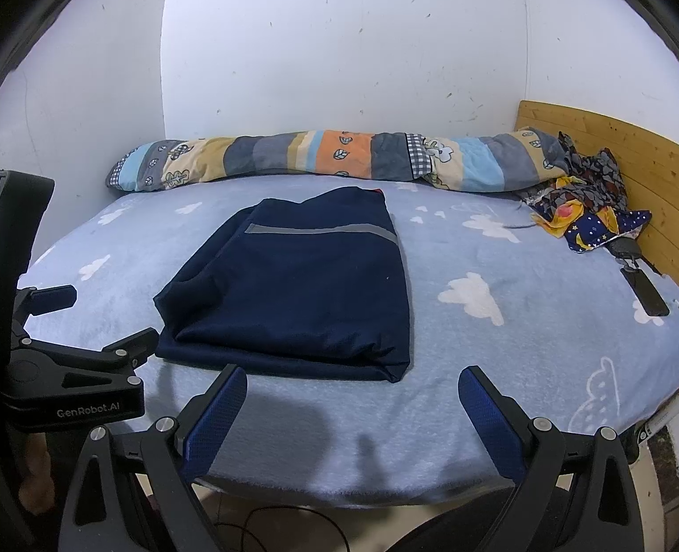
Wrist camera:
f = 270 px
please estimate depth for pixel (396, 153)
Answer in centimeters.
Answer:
Approx. 79 cm
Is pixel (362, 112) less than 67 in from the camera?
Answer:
Yes
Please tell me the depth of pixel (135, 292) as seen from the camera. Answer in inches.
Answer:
Approx. 14 in
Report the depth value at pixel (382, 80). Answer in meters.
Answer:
Approx. 1.07 m
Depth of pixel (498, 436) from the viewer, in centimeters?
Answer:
Approx. 7 cm
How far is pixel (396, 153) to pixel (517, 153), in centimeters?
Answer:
Approx. 42 cm
